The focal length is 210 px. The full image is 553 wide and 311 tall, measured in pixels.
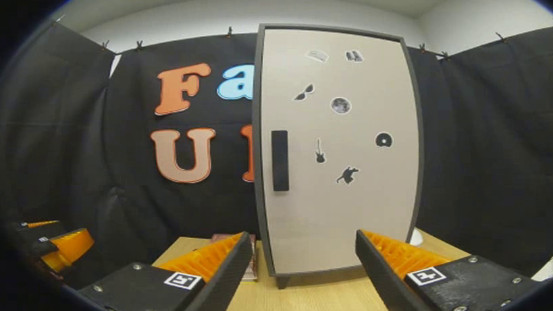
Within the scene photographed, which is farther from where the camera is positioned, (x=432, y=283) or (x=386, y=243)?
(x=386, y=243)

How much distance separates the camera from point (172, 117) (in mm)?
875

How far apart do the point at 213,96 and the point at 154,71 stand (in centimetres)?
39.6

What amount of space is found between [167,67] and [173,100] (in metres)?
0.221

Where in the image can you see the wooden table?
(331, 309)

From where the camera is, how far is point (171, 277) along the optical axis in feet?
0.221

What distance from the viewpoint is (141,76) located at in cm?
76.9

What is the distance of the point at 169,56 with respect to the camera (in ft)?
2.692

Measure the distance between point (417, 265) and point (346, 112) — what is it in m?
0.381

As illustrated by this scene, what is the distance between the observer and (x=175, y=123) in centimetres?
87.8

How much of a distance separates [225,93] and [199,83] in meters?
0.154

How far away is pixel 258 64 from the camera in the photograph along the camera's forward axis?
1.309 ft

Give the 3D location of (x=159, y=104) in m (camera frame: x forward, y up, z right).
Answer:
(0.852, 0.288, -0.588)

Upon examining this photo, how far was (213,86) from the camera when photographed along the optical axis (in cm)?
89.0

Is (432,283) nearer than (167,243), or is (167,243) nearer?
(432,283)

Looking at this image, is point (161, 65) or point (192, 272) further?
point (161, 65)

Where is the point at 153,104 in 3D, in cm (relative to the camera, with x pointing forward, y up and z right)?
(83.9, 29.4, -62.3)

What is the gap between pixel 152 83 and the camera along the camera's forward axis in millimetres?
813
